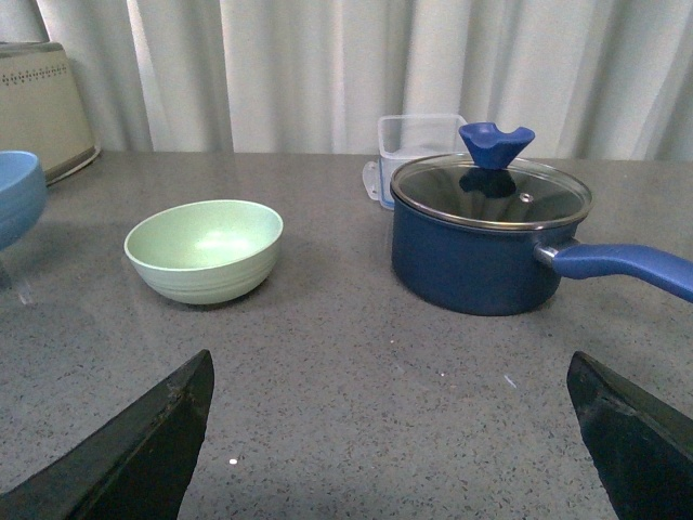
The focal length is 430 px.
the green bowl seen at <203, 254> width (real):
12.2 cm
